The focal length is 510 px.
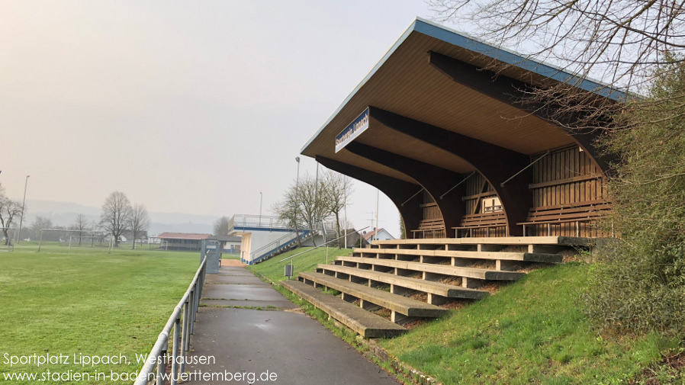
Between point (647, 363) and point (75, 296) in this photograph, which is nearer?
point (647, 363)

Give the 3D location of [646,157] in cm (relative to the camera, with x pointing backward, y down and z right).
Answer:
(-514, -36, 309)

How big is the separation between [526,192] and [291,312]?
21.4 feet

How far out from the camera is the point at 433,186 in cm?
1617

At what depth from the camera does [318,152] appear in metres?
18.1

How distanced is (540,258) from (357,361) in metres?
3.32

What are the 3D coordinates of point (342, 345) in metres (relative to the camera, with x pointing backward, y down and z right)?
(-7.88, 2.39, -0.01)

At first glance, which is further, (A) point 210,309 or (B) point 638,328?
(A) point 210,309

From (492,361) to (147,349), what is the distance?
4.56 m

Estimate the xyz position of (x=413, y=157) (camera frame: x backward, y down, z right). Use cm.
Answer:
(-1577, -109, 220)

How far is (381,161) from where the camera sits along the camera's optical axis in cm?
1543

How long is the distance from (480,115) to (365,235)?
5841cm

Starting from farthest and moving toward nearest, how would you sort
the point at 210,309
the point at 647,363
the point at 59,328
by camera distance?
the point at 210,309
the point at 59,328
the point at 647,363

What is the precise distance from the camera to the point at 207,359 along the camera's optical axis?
21.8 ft

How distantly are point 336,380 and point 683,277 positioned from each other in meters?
3.69

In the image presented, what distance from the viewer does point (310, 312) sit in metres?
11.4

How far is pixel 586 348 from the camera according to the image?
474 cm

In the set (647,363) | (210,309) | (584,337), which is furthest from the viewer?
(210,309)

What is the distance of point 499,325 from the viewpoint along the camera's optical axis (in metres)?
6.33

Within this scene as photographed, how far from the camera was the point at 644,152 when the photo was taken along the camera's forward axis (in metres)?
4.98

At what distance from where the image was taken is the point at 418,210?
64.1 feet

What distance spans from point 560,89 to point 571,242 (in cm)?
376

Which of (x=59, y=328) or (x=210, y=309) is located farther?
(x=210, y=309)
